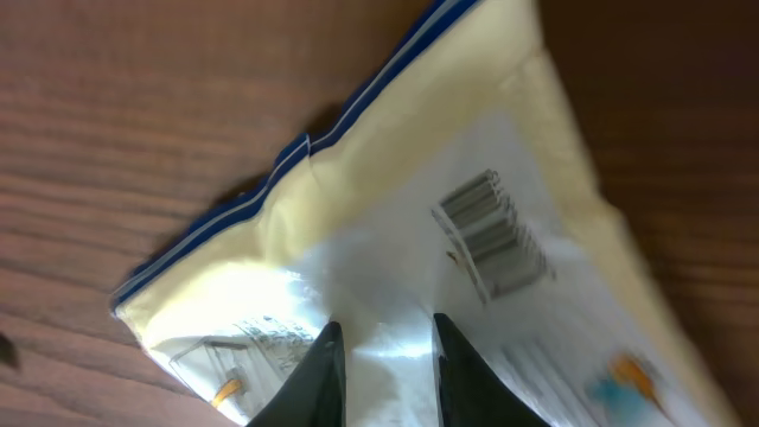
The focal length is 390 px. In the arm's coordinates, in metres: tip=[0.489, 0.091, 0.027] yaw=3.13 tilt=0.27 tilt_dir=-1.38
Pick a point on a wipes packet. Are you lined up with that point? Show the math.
Wipes packet: pixel (425, 212)
Going straight down, the gripper lands at: (380, 308)
Offset right in the picture ≈ 0.013 m
Offset up in the picture ≈ 0.031 m
Picture right, in the arm's axes = (cos(yaw), sin(yaw)) = (cos(3.13), sin(3.13)) = (-1.000, 0.012)
Picture up, in the arm's axes = (-sin(yaw), cos(yaw)) = (-0.012, -1.000)
Move = offset right · picture right + offset up · picture up = 0.013 · (-1.000, 0.012) + 0.031 · (-0.012, -1.000) = (-0.013, -0.031) m
Target = tip + move = (0.489, 0.091) + (-0.013, -0.031) = (0.476, 0.060) m
Length of the move = √((-0.013)² + (-0.031)²) = 0.034 m
Lined up (within 0.02 m)? 0.034 ≥ 0.02, so no
